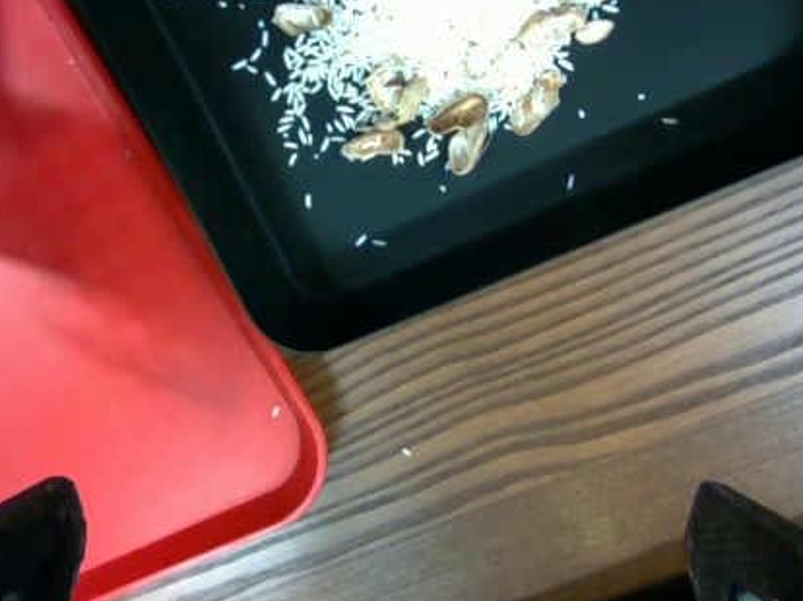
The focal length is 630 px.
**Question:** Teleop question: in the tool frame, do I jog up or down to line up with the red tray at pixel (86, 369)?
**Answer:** down

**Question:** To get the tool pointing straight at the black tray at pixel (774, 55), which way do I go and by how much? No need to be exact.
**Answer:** right by 15 cm and up by 5 cm

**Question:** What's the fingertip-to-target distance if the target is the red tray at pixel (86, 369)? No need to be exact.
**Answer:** 26 cm

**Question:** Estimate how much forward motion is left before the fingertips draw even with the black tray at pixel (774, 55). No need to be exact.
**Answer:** 19 cm

